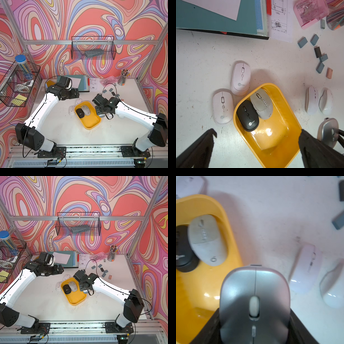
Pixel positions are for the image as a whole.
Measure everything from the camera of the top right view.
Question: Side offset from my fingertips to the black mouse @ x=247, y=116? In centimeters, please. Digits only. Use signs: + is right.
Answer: -2.6

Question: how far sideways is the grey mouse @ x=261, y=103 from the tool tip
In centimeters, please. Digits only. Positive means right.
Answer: +1.8

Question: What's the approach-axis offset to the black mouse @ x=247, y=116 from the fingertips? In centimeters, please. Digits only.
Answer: 15.7

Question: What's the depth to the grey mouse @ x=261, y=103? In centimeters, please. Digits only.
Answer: 29.4

